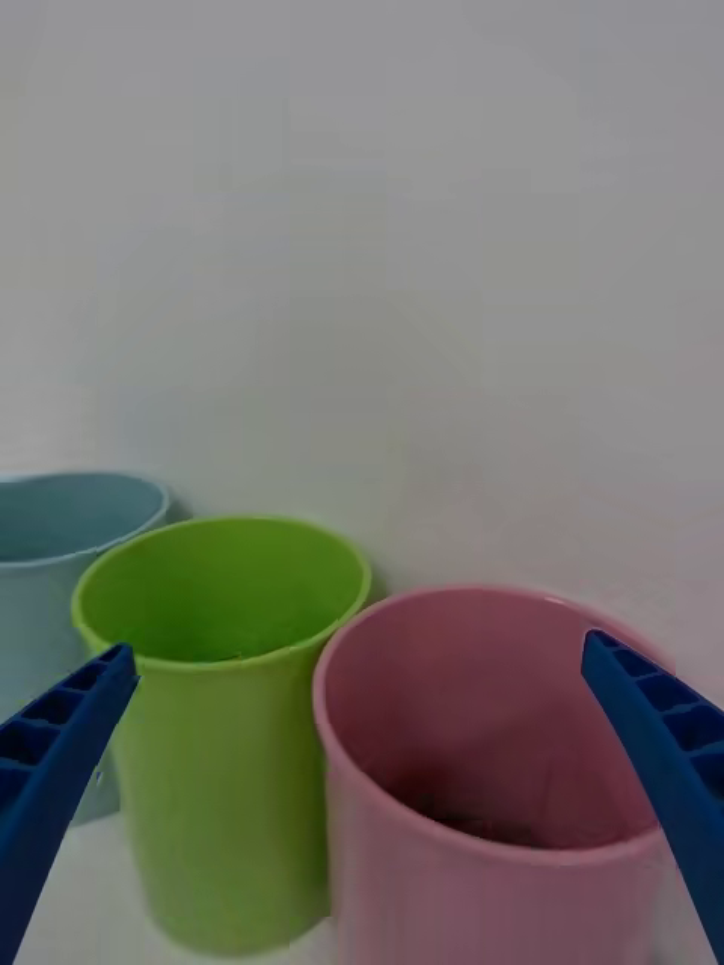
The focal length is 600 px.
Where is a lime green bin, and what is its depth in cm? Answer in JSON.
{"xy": [219, 759], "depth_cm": 29.5}
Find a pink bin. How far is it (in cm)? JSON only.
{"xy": [483, 712], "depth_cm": 34.6}
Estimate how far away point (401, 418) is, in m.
0.34
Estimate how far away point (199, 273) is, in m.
0.39
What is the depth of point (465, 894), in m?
0.20
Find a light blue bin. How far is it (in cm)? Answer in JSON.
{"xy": [46, 537], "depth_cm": 49.5}
